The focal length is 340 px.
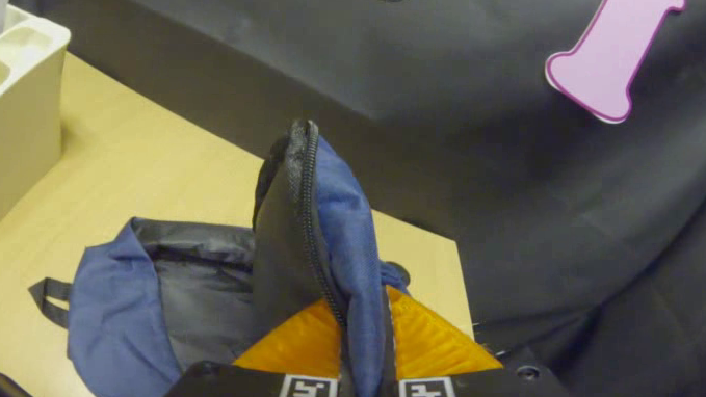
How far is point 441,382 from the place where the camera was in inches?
2.89

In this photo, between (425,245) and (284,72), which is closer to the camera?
(284,72)

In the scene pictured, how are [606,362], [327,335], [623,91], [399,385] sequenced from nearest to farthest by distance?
[399,385] → [327,335] → [623,91] → [606,362]

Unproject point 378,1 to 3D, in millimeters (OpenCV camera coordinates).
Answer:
(33, -288, 375)

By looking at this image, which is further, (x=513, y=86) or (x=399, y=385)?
(x=513, y=86)

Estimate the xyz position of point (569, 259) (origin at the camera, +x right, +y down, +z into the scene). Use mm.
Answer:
(394, 137, 531)

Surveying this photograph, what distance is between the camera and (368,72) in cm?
43.1

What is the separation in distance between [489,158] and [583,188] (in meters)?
0.178

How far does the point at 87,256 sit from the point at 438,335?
1.162ft

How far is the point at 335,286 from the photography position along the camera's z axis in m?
0.128

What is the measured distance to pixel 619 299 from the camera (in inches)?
19.95

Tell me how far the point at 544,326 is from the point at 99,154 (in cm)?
92.1

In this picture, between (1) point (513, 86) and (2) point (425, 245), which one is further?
(2) point (425, 245)

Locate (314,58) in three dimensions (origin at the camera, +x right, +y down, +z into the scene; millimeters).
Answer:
(-54, -217, 433)

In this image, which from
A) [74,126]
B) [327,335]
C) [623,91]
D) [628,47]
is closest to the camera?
[327,335]

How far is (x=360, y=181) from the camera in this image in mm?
561

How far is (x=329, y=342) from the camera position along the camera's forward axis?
4.13 inches

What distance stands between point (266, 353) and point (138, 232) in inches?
12.01

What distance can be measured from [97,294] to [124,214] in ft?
0.456

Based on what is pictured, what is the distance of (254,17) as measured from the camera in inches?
16.16

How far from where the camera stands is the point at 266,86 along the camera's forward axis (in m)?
0.469

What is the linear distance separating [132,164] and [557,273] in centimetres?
74.7

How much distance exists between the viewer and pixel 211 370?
0.250ft
